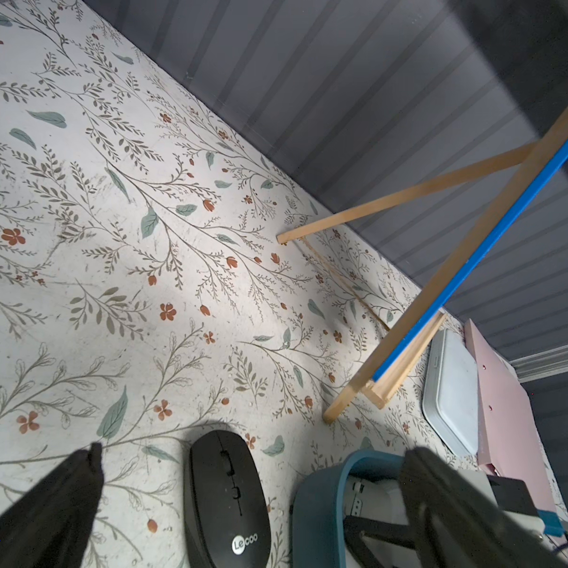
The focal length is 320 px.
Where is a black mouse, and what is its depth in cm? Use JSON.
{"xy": [226, 517], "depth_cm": 21.3}
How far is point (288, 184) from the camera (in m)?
0.519
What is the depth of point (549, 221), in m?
0.545
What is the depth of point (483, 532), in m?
0.063
